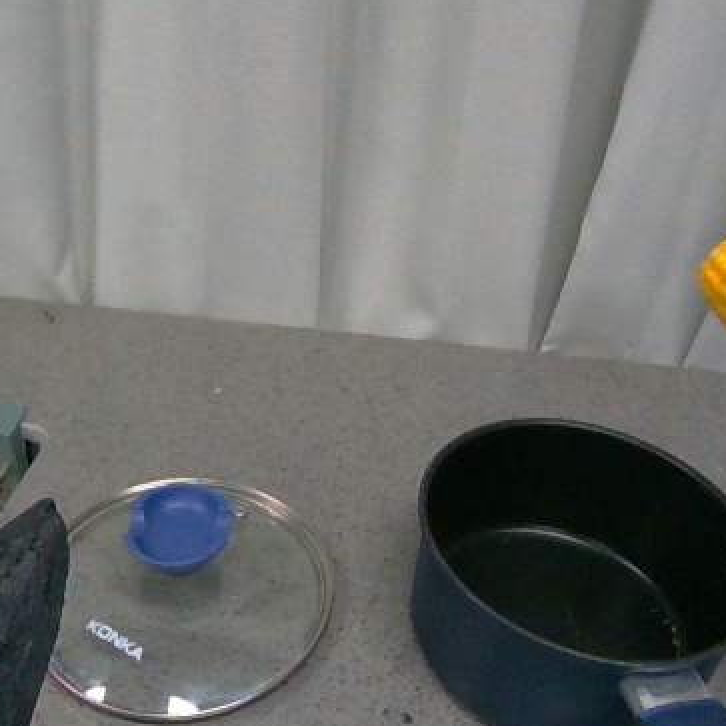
Query: How far the fingers are from the lid at pixel 197,607?
Result: 37.3 centimeters.
Query: Hey, is the pot at pixel 575,613 within 80 centimeters of your fingertips right now?
Result: Yes.
